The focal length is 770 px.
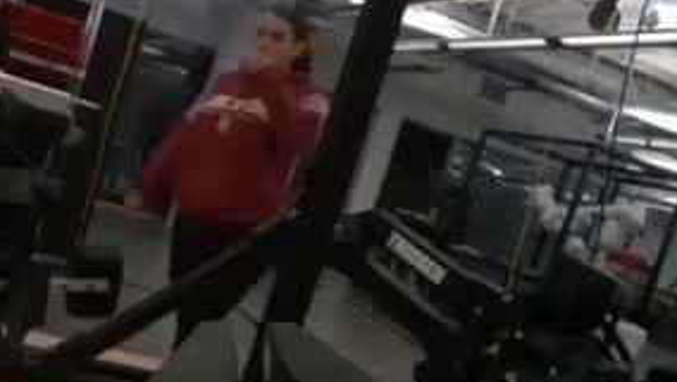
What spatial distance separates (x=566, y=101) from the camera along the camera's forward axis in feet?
19.348

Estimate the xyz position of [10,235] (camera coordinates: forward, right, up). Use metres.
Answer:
(0.543, -0.245, -0.033)

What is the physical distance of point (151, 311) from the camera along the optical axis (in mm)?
746

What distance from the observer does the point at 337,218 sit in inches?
31.83

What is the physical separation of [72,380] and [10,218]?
9.37 inches

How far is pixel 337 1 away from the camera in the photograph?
5817mm

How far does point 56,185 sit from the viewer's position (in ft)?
1.875

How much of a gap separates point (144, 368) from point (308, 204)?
0.823 feet

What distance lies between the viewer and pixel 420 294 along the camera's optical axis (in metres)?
0.990

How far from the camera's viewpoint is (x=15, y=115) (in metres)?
0.582

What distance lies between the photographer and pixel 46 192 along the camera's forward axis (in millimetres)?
557

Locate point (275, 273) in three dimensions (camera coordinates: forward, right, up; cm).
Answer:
(80.9, -6.9, -8.6)

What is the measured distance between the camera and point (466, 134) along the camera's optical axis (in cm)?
589.4

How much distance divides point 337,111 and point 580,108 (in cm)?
535.9

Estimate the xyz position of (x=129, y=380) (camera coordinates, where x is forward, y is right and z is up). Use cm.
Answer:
(75.6, -21.3, -19.3)
